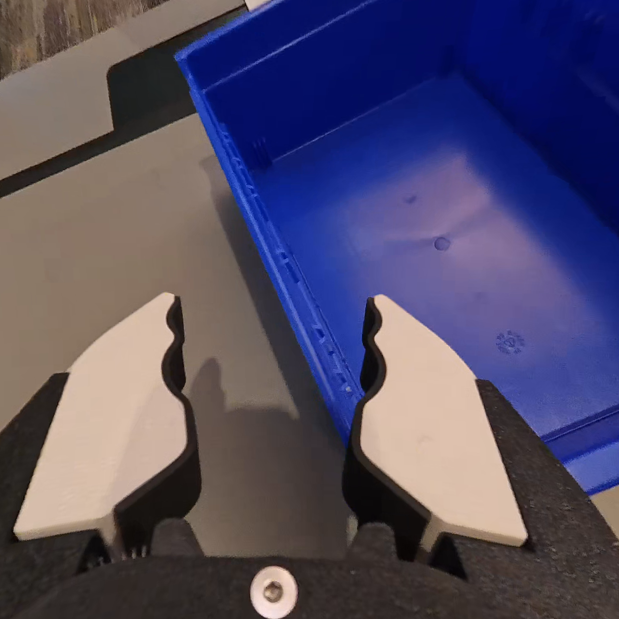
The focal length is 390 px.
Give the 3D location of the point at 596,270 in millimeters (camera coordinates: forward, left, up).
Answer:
(248, -170, 22)

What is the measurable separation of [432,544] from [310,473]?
0.179 m

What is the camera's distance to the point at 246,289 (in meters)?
0.283

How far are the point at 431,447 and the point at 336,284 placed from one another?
20.2cm

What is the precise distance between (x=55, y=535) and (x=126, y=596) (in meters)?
0.018

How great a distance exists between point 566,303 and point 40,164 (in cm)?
46.4

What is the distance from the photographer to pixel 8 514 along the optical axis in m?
0.056

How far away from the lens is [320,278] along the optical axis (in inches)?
10.91

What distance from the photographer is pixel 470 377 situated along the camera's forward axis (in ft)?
0.311

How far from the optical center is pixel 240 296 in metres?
0.281

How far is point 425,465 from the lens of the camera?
0.236 feet

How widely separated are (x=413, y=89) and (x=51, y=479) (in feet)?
1.153

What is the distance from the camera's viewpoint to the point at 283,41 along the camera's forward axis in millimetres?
249

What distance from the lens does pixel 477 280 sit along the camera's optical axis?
258mm

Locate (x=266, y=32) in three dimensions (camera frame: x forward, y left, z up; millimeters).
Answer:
(241, 27, 169)

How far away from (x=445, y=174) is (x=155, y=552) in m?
0.294

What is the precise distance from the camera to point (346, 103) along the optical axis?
12.07 inches

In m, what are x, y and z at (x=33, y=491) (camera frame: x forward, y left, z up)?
(0.060, 0.046, -0.030)
